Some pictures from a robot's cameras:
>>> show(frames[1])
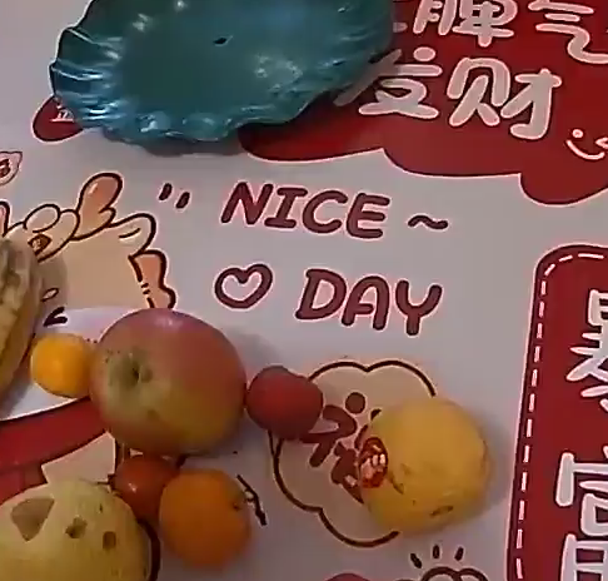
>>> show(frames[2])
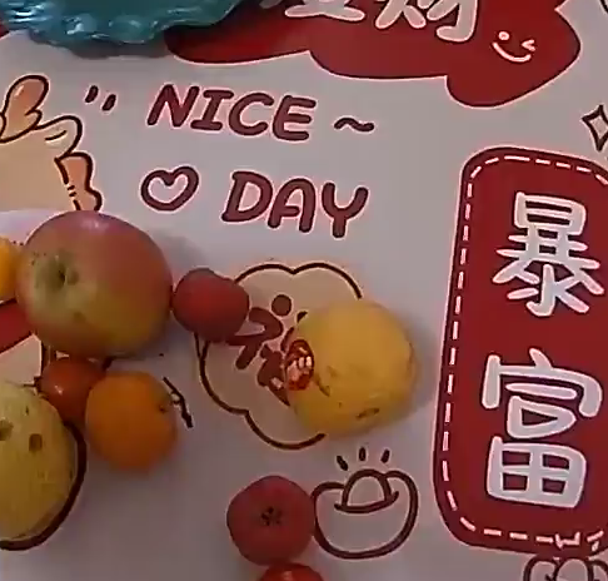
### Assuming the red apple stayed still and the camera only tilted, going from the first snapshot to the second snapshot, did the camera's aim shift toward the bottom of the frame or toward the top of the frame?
toward the bottom of the frame

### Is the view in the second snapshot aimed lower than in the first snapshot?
yes

